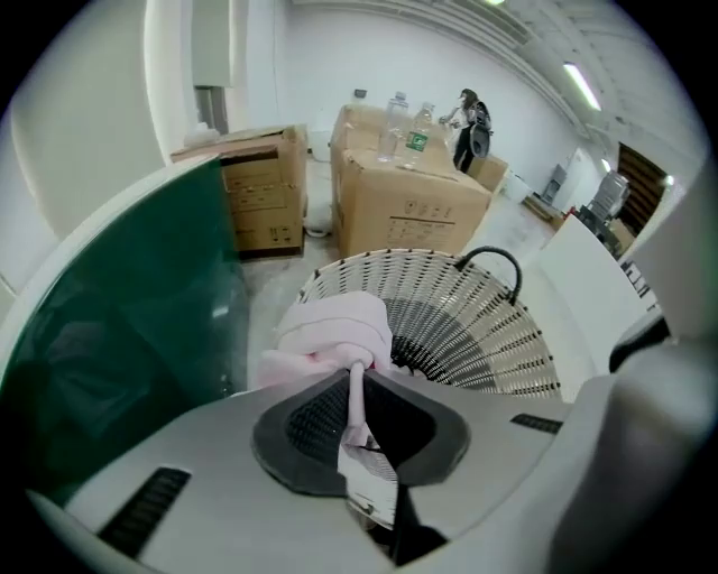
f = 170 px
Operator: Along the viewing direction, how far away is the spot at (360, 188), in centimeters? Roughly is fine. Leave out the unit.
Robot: 45
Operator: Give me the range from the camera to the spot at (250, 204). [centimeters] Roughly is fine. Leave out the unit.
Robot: 53
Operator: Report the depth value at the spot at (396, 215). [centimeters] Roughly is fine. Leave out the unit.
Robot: 53
